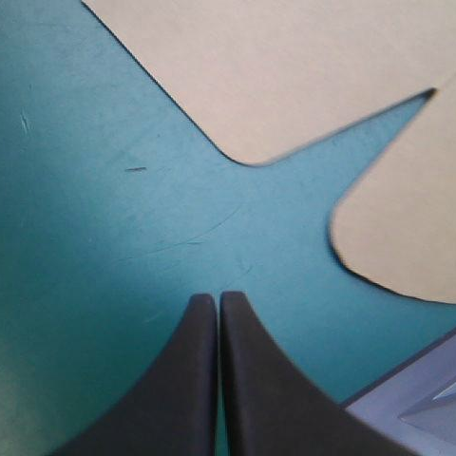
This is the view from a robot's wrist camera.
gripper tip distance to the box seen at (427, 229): 13.3 cm
